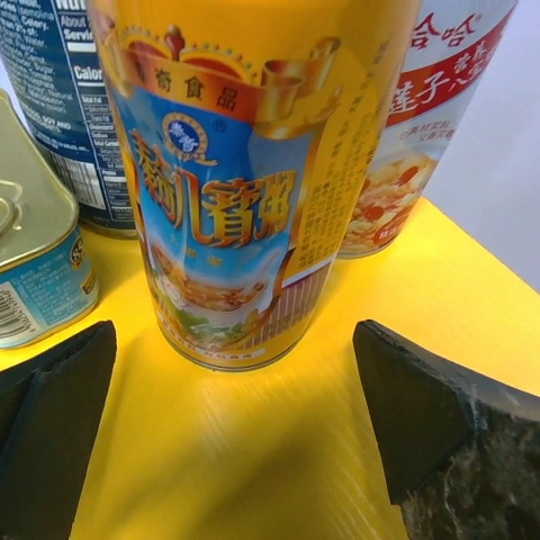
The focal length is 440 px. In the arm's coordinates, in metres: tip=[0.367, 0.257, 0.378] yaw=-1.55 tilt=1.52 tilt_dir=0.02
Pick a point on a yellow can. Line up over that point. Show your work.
Yellow can: at (244, 169)
Where the gripper would land: (234, 356)
Offset right in the image ≈ 0.000 m
Offset up in the image ≈ -0.008 m (measured in the arm's xy plane; from this camera angle, the point appears above the landing spot)
Image right, in the arm's axes = (cos(yaw), sin(yaw)) = (cos(-1.55), sin(-1.55)) = (0.021, -1.000)
Image up, in the arm's axes = (-sin(yaw), cos(yaw)) = (1.000, 0.021)
Move = offset right × image right + offset up × image up = 0.000 × (0.021, -1.000) + (-0.008) × (1.000, 0.021) = (-0.008, 0.000) m
Target = tip + move = (0.367, 0.257) + (-0.008, 0.000) = (0.359, 0.257) m
Length of the move = √((-0.008)² + 0.000²) = 0.008 m
Lined up already (within 0.02 m)? 0.008 < 0.02, so yes
